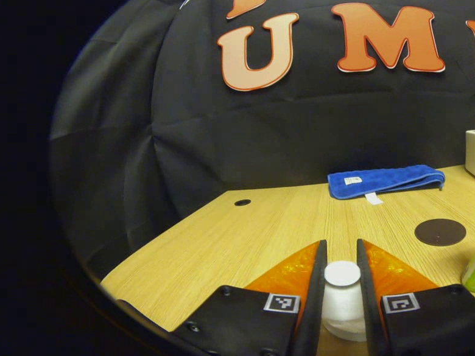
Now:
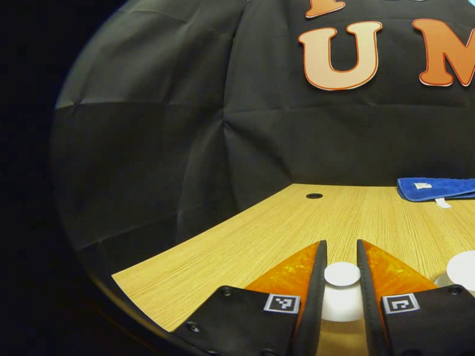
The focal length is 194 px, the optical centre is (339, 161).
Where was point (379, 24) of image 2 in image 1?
[295, 15]
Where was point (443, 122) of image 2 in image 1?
[367, 110]
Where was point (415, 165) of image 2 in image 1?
[347, 158]
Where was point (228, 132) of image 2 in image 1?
[158, 146]
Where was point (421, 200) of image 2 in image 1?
[349, 197]
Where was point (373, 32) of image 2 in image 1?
[289, 24]
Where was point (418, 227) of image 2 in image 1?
[337, 231]
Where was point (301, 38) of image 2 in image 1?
[219, 40]
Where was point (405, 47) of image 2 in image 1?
[324, 36]
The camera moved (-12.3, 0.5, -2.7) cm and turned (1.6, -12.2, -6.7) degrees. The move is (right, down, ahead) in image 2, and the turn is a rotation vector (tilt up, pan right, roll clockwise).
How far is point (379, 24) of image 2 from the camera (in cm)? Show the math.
Same point in image 1: (295, 15)
Lens distortion: too large to triangulate
Estimated depth ≈ 53.5 cm
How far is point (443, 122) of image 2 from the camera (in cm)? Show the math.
Same point in image 1: (367, 110)
Lens distortion: too large to triangulate
Estimated depth ≈ 59.0 cm
